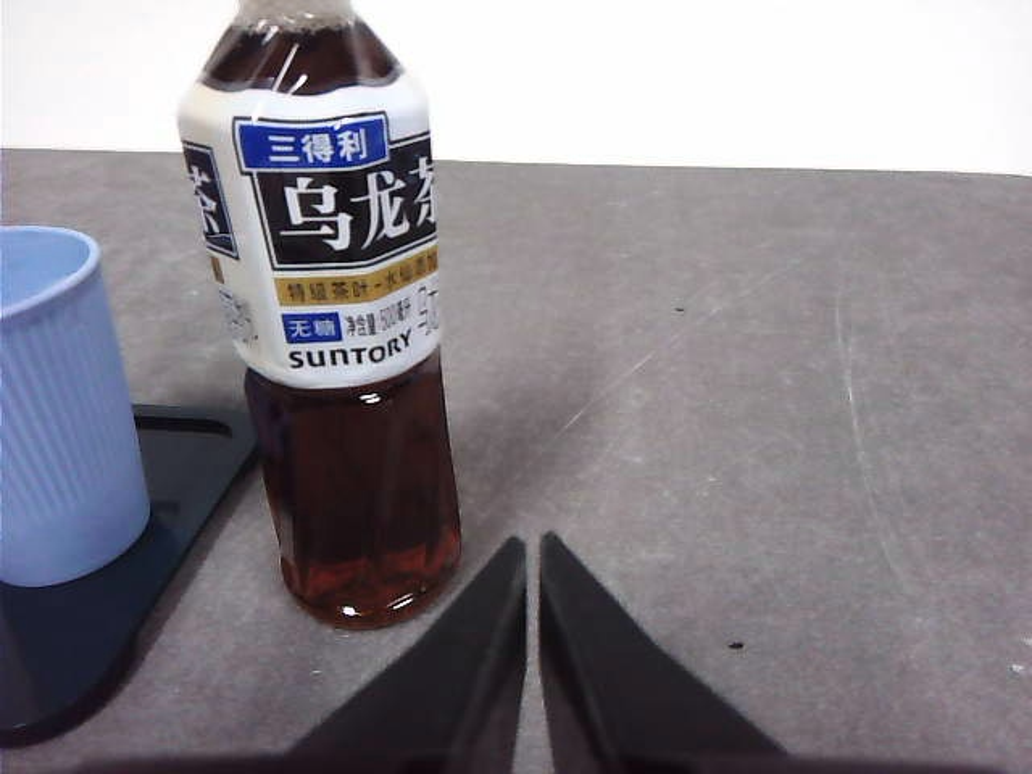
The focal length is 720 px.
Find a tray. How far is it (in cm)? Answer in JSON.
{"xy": [70, 632], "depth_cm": 23.6}
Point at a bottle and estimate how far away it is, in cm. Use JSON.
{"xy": [307, 129], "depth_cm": 15.8}
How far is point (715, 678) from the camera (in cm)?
23.1
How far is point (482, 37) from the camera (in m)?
0.61
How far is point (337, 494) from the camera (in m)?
0.21
